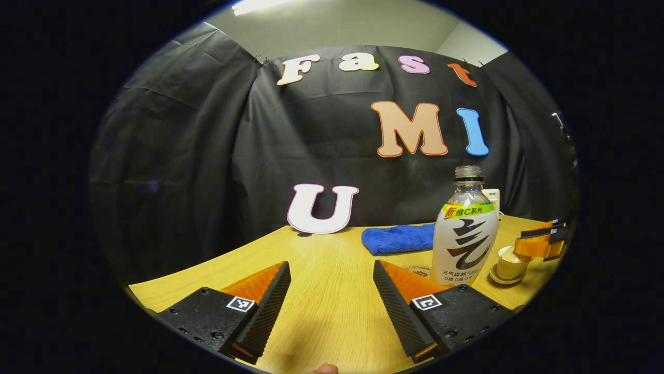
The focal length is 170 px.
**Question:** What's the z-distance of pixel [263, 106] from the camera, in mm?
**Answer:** 740

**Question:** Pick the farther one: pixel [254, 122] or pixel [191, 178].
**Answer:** pixel [254, 122]

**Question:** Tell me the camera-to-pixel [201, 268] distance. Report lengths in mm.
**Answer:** 233

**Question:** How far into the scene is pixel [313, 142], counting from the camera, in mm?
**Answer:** 758

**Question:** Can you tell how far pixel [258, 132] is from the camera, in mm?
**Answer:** 736

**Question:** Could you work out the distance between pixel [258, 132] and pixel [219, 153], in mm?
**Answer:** 235

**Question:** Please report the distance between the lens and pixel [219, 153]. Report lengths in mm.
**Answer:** 607

